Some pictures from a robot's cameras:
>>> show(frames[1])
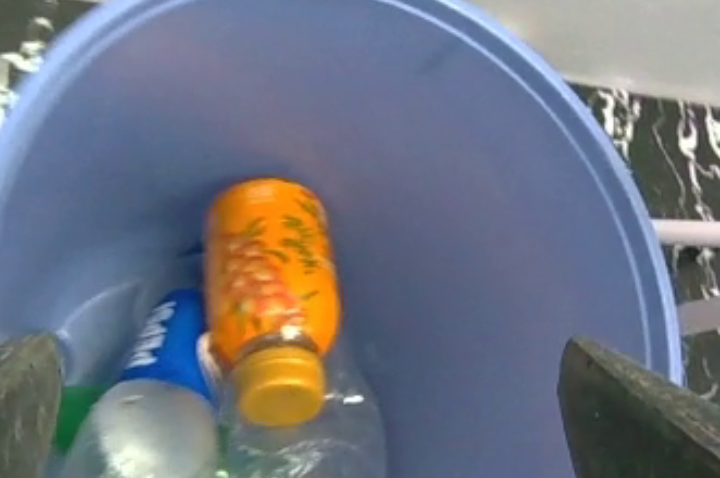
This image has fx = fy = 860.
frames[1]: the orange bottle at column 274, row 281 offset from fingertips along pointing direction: 16.0 centimetres
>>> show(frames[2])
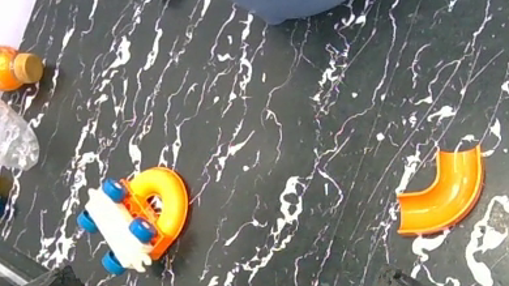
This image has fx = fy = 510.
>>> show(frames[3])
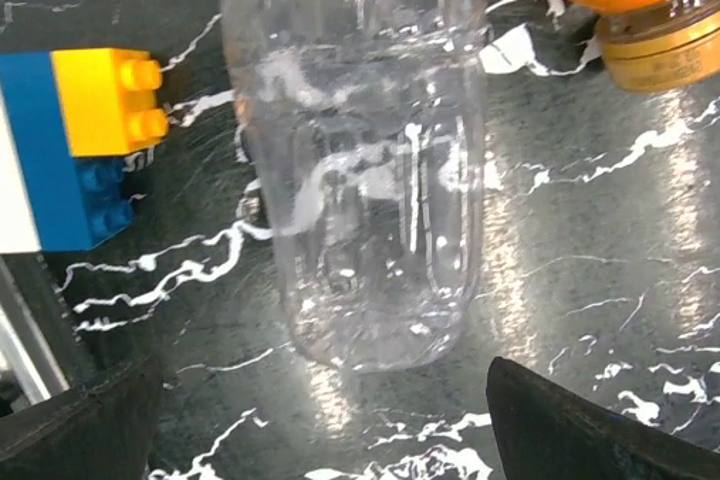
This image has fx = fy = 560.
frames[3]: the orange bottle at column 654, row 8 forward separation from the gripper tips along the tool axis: 7.4 centimetres
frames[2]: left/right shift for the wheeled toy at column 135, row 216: Left 10.2 centimetres
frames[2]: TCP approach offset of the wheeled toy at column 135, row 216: 27.2 centimetres
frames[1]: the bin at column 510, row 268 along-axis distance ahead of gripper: 15.1 centimetres
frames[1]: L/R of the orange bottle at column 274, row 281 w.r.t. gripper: Left
